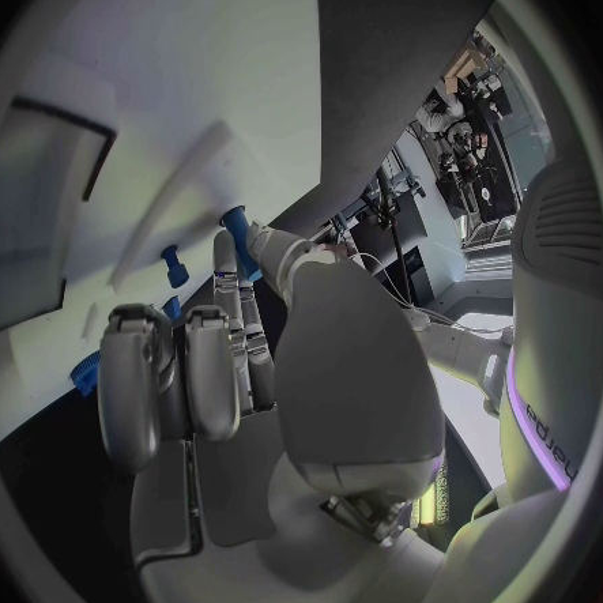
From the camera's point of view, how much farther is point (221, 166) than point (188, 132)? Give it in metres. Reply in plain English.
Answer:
By about 0.025 m.
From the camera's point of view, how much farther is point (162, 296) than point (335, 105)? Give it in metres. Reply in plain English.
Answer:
By about 0.049 m.
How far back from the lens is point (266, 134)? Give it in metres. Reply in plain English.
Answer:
Close to 0.080 m.
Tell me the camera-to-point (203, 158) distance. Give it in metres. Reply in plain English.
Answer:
It's roughly 0.063 m from the lens.
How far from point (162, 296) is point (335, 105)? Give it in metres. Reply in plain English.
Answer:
Estimated: 0.195 m.
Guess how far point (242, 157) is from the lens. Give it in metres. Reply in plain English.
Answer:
Depth: 0.082 m.
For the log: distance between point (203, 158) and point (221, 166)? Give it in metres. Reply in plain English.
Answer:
approx 0.012 m
